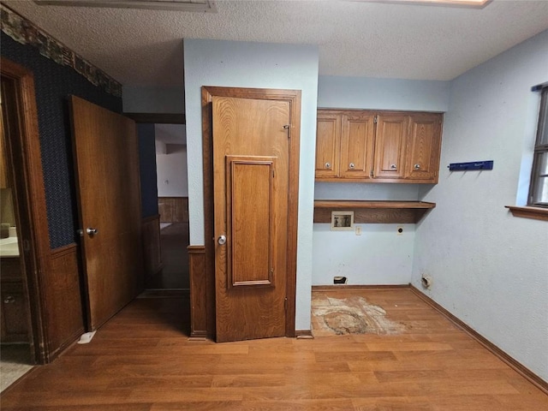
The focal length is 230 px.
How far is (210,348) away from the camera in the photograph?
182 cm

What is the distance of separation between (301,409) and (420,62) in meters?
2.74

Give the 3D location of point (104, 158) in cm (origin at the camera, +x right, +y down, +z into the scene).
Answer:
(-154, -43, 209)

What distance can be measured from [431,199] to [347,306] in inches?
59.6

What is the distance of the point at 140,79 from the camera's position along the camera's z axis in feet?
7.70

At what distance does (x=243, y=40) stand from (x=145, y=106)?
1.49m

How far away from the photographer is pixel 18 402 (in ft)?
4.44

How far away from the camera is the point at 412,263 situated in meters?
2.84

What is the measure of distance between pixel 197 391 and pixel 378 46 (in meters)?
2.73

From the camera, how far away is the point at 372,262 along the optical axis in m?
2.80

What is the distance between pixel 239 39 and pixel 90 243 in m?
2.01

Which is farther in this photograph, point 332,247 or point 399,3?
point 332,247

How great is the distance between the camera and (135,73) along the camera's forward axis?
2.21 m

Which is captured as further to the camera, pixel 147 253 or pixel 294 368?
pixel 147 253

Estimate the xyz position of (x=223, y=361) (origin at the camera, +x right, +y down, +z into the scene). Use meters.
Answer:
(-0.37, 1.15, 1.69)

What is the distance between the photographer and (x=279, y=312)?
192 cm

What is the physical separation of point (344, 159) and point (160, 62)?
1.94 m

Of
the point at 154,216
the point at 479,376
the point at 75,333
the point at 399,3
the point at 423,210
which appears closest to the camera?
the point at 399,3

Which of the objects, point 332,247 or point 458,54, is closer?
point 458,54

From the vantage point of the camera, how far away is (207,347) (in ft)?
6.02

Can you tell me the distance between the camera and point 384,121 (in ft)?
7.86

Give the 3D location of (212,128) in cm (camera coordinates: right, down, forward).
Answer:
(-45, -57, 169)

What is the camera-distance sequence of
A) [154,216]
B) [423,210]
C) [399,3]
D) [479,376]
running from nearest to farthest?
[399,3] → [479,376] → [423,210] → [154,216]
